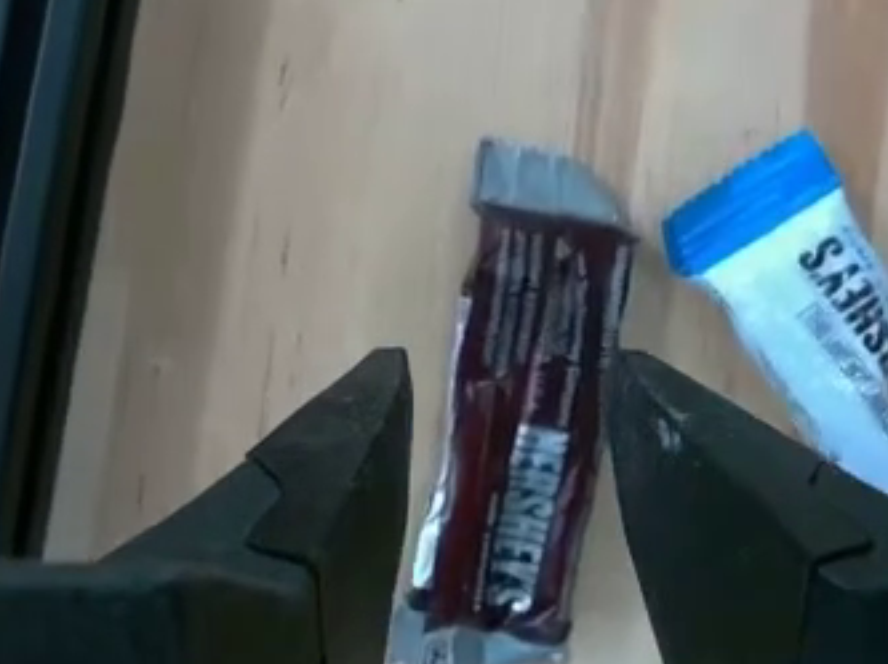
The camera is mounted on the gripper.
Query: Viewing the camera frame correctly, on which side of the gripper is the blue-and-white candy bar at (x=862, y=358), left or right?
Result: Right.
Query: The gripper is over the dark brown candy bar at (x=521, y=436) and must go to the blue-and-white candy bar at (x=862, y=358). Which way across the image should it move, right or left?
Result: Right.
